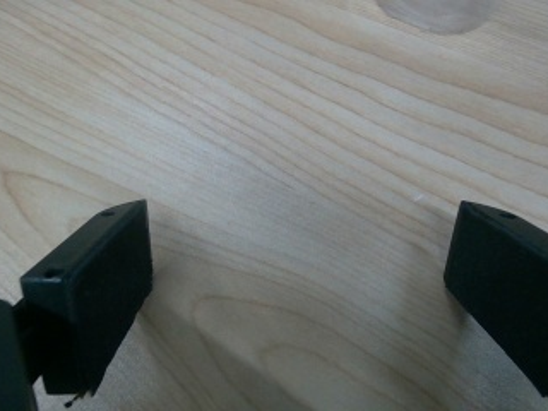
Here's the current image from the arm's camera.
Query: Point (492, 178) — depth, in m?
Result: around 0.119 m
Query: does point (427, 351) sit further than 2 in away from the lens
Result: yes
